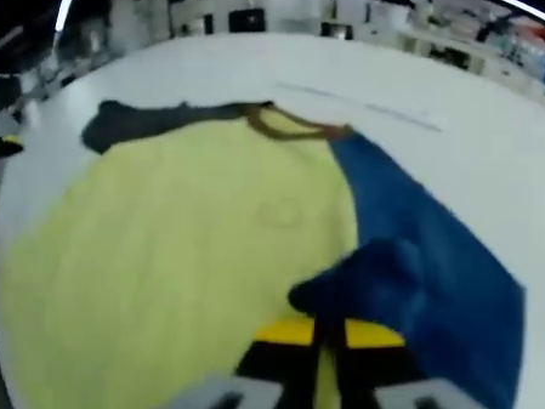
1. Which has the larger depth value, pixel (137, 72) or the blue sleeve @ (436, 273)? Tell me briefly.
The farther one is pixel (137, 72).
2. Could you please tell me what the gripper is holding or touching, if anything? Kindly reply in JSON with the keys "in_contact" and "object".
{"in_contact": true, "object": "blue sleeve of the shirt"}
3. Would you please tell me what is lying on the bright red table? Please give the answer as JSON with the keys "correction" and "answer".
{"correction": "The table is white, not red.", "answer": "A shirt is lying on it."}
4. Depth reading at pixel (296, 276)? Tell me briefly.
That's 0.15 m.
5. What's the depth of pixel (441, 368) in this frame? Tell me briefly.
Looks like 0.09 m.
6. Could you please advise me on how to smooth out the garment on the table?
Pull the fabric gently outward.
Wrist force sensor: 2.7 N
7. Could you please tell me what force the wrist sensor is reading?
2.7 N
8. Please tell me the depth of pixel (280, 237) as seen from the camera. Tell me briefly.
That's 0.17 m.
